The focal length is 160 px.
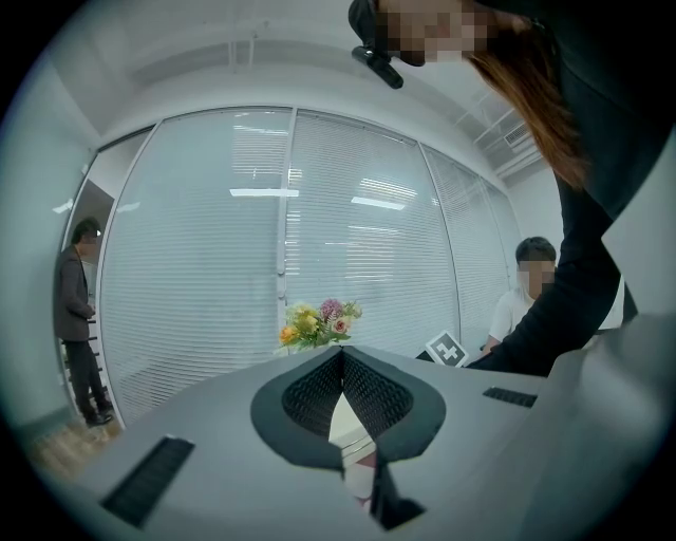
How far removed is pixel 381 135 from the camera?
0.981 meters

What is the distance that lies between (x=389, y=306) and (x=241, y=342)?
69.3 cm

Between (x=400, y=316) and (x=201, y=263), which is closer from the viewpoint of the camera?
(x=201, y=263)

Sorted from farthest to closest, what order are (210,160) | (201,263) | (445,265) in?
(445,265)
(210,160)
(201,263)

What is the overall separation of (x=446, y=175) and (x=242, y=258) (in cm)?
162.9

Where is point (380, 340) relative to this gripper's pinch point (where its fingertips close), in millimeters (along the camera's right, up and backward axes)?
(196, -292, -619)

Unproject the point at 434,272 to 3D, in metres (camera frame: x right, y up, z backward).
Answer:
(0.580, -0.011, -0.885)

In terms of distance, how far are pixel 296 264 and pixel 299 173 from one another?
487mm

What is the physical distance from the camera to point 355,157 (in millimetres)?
867

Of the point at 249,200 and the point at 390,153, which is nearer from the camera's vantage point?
the point at 249,200

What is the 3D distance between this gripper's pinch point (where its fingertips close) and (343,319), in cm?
34.1

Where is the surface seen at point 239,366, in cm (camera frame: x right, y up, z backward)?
(-41.7, -40.2, -54.5)

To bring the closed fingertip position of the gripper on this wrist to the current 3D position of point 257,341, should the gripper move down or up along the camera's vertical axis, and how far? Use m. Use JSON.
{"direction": "down", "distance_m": 0.242}

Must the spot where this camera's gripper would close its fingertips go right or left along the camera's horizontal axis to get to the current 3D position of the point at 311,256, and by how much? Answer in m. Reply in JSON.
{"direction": "left", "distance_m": 0.133}

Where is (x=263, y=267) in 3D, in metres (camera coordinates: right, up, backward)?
(-0.318, 0.010, -0.636)

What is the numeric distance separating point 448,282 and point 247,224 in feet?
3.852

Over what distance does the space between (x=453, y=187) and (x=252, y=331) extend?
1.737 meters

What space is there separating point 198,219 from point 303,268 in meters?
0.558

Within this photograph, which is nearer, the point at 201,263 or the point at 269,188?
the point at 201,263

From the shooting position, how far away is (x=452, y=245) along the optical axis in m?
0.972

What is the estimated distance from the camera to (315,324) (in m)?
0.457

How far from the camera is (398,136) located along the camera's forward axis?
1.033 meters

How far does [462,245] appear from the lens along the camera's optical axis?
3.301ft

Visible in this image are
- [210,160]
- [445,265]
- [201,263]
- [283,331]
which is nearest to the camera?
[283,331]

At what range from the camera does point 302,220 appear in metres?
0.716

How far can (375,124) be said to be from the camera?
961 mm

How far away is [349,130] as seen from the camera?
906 millimetres
